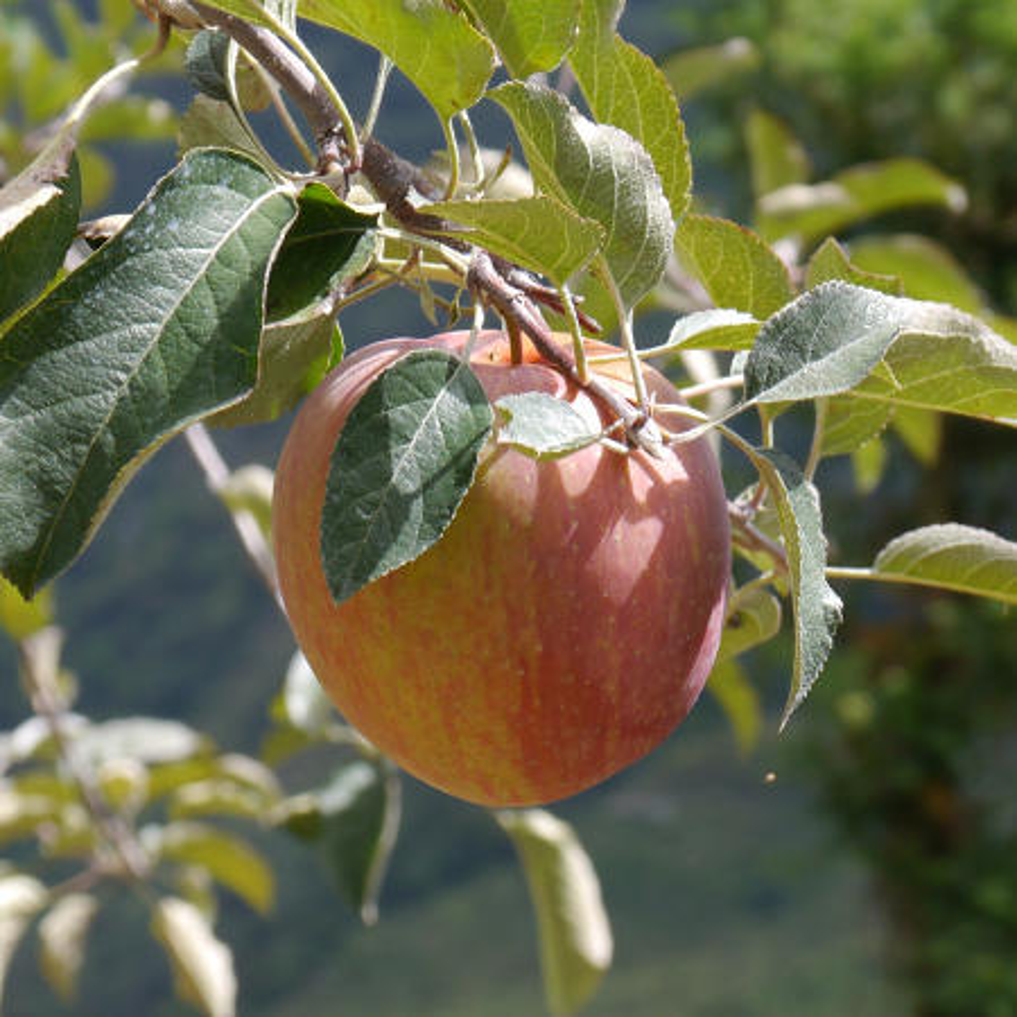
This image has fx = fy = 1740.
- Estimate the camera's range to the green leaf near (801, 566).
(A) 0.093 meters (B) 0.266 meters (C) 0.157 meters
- B
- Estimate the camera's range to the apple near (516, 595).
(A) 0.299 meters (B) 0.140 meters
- A
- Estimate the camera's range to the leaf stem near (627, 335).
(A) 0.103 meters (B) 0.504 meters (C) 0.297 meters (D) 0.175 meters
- C
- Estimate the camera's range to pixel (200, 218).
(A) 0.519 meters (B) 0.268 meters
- B
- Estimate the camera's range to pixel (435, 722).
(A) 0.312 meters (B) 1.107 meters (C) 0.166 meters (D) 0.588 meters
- A
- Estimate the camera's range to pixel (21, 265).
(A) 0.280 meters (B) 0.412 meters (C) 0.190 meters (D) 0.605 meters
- A
